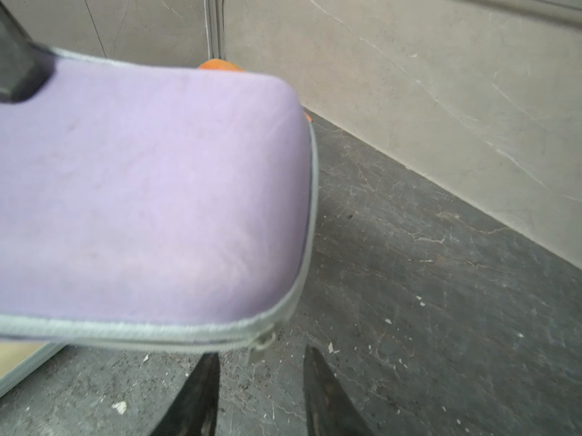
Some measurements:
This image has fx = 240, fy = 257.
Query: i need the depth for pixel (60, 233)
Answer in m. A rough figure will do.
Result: Roughly 0.06 metres from the viewpoint.
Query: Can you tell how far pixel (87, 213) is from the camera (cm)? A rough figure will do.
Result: Its depth is about 6 centimetres.
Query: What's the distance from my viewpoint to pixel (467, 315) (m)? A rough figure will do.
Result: The depth is 0.31 metres.
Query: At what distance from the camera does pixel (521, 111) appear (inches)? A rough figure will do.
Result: I'd say 14 inches.
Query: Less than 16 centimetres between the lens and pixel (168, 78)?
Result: Yep.
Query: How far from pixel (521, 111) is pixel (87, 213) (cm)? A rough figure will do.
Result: The distance is about 47 centimetres.
